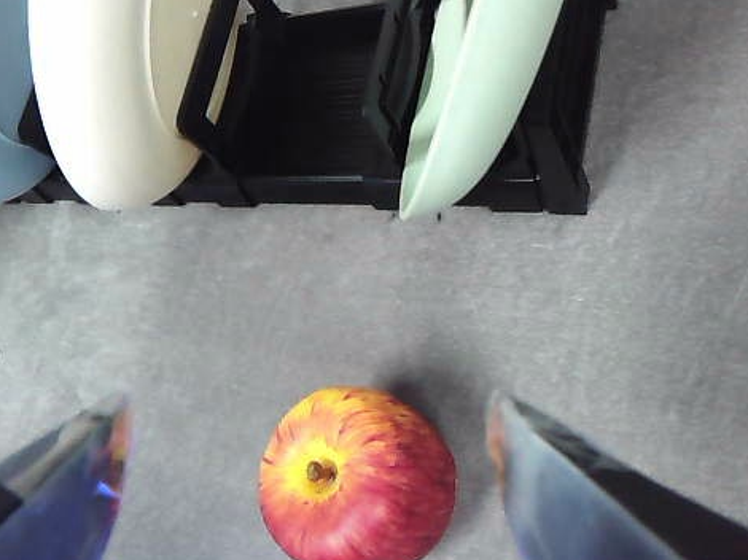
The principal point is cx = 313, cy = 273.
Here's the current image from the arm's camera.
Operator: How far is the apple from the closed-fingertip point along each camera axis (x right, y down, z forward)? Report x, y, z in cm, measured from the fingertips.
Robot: (1.6, 4.5, 11.9)
